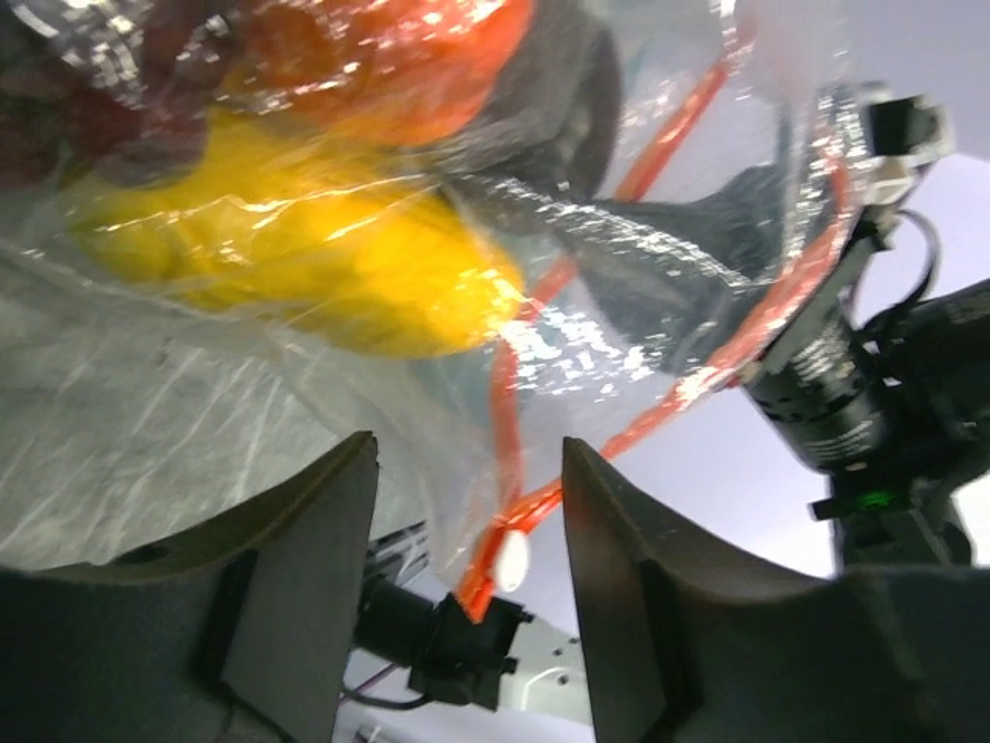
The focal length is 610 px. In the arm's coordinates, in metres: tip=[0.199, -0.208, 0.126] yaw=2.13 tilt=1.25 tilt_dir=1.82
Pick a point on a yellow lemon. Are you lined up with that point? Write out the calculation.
Yellow lemon: pixel (290, 231)
Spot straight below the gripper: (468, 447)
Offset right in the picture ≈ 0.015 m (as if seen from straight overhead; perspective puts the point's pixel left of the landing spot)
Offset up in the picture ≈ 0.050 m
Picture right, in the arm's axes = (cos(yaw), sin(yaw)) = (cos(2.13), sin(2.13)) = (-0.531, 0.848)
Picture up, in the arm's axes = (-sin(yaw), cos(yaw)) = (-0.848, -0.531)
Move = offset right * picture right + offset up * picture up = 0.015 * (-0.531, 0.848) + 0.050 * (-0.848, -0.531) = (-0.050, -0.014) m
Target = tip + move = (0.199, -0.208) + (-0.050, -0.014) = (0.149, -0.222) m
Length of the move = sqrt((-0.050)^2 + (-0.014)^2) = 0.052 m
Lined up (within 0.02 m)? 0.052 >= 0.02, so no
